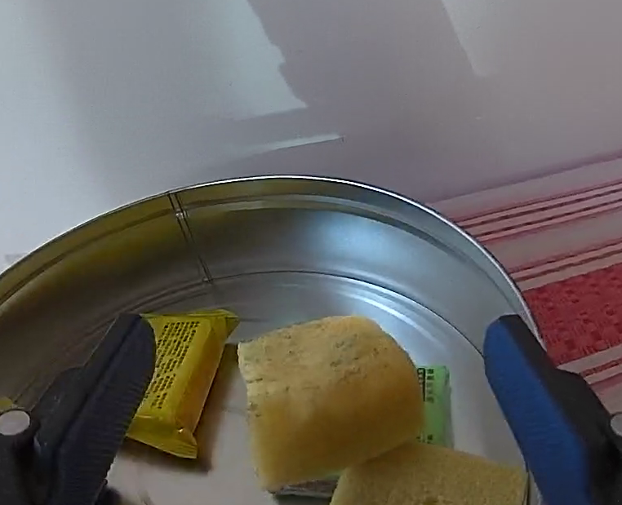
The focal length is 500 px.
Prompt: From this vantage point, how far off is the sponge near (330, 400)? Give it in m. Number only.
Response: 0.128

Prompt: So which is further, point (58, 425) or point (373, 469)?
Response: point (373, 469)

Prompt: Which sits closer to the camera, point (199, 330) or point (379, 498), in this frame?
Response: point (379, 498)

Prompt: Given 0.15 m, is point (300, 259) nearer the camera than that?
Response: no

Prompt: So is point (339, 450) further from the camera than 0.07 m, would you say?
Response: yes

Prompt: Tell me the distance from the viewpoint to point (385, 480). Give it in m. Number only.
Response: 0.125

